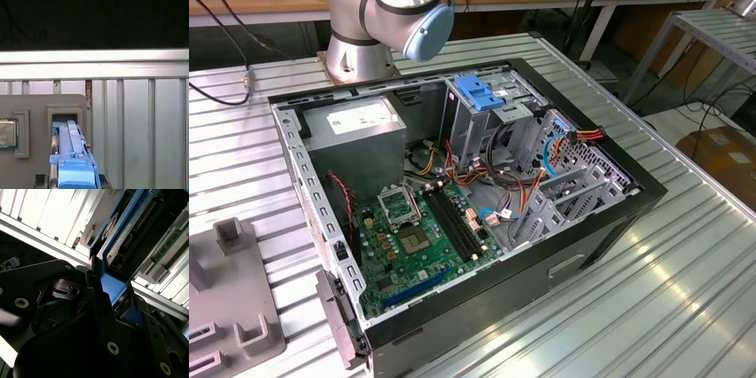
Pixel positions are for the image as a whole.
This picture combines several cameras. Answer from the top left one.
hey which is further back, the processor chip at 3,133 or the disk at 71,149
processor chip
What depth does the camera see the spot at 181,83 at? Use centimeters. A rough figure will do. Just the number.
36
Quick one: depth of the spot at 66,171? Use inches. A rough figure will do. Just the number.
5
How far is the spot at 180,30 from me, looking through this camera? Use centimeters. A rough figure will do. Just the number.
122
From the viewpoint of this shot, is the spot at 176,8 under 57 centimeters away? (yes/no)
No
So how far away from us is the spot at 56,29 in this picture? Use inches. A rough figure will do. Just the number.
45
